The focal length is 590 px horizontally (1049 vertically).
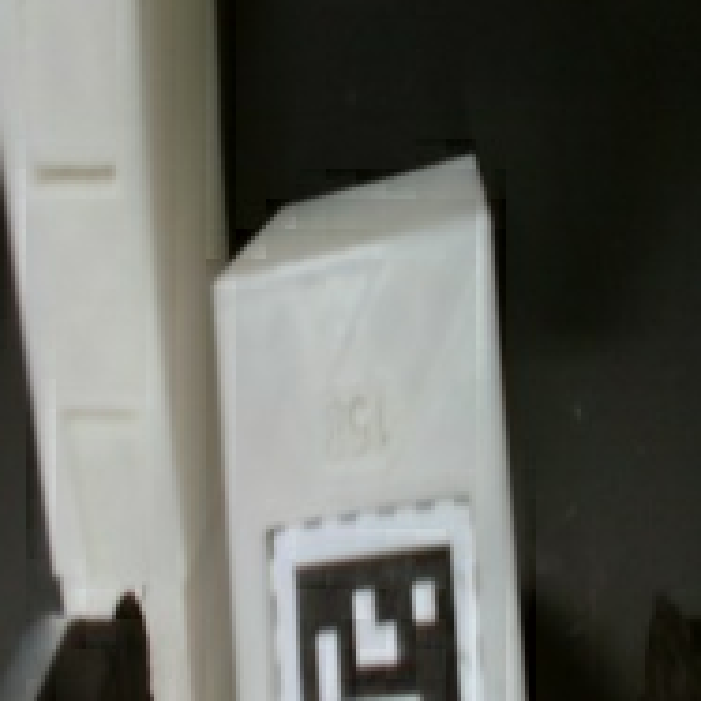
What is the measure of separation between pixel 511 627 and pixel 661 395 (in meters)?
0.052

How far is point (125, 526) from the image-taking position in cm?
9.0

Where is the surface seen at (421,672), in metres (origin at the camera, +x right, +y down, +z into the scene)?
(0.009, 0.023, 0.074)

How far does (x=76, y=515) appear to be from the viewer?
90mm

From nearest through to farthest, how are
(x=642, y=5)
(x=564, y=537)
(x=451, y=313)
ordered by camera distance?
(x=451, y=313) < (x=642, y=5) < (x=564, y=537)

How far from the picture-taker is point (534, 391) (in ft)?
0.360

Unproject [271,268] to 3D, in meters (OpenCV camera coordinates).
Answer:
(-0.009, -0.006, 0.071)

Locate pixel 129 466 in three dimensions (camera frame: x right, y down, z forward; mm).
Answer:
(-32, 10, 88)

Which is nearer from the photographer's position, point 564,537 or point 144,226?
point 144,226

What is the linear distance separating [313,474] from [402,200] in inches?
1.06

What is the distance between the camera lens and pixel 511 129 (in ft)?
0.330

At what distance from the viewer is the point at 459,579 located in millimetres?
72

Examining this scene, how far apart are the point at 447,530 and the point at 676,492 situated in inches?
2.47

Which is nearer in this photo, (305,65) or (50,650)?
(50,650)

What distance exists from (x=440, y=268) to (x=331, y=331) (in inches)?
0.53

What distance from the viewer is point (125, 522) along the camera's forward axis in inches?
3.53

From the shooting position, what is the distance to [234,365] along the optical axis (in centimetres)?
7.2

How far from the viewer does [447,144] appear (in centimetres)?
10.2

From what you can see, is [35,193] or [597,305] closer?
[35,193]

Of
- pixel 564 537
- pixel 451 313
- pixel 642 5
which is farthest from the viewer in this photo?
pixel 564 537

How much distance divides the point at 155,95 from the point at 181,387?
0.024 m

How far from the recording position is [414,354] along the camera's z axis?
0.070 m

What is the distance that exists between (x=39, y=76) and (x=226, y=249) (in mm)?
37
